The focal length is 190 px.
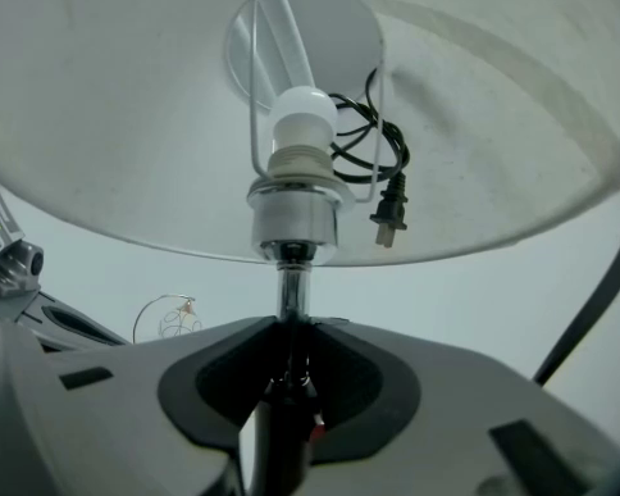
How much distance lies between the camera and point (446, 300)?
1.986 feet

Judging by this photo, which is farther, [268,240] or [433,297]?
[433,297]

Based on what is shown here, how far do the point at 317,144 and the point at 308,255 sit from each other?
68 millimetres

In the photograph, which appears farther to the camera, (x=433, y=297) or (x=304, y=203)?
(x=433, y=297)

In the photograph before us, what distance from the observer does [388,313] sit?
0.648 meters

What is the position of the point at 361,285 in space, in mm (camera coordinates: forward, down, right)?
(710, 138, 191)

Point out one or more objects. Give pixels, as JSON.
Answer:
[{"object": "plug", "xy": [388, 215]}]

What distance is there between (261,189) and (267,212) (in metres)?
0.013

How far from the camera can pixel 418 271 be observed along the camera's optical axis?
0.670 m

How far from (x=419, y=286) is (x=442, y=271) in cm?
10.5

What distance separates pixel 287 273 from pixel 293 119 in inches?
3.75

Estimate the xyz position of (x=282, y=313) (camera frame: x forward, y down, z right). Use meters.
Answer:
(0.103, 0.036, -0.014)

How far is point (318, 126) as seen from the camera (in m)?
0.108

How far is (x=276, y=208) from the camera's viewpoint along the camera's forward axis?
3.87 inches

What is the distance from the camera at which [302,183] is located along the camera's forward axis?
0.098m

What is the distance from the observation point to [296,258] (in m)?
0.104

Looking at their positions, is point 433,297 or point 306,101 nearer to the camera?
point 306,101

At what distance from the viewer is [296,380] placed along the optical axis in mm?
102
